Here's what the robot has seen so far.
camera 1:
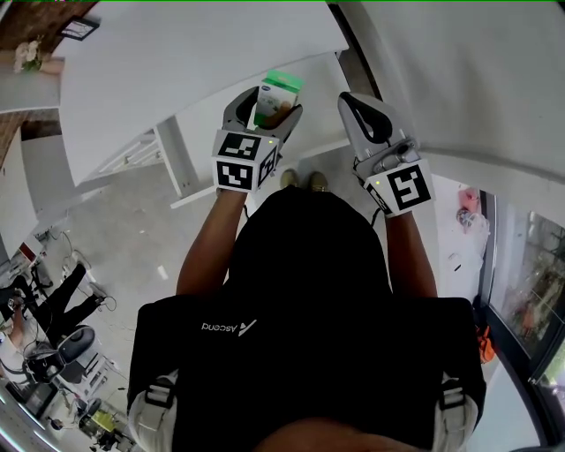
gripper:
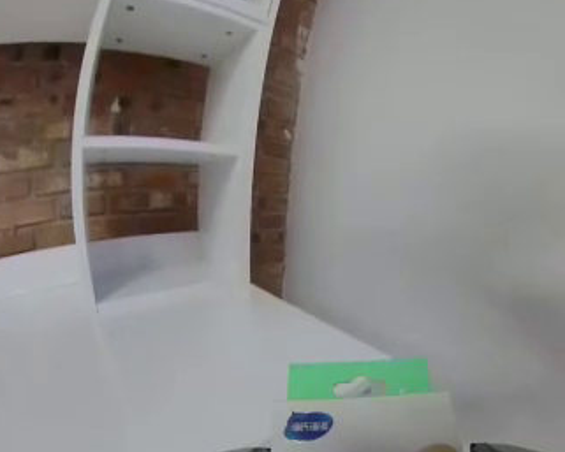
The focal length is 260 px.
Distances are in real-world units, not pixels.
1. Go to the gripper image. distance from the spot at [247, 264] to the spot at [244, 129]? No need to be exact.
Roughly 10 in.
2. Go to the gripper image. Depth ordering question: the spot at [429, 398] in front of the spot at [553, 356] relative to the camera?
Yes.
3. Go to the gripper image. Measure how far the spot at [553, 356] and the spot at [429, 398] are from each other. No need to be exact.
Roughly 21 in.
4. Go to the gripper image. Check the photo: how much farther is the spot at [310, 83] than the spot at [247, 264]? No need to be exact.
Roughly 13 in.
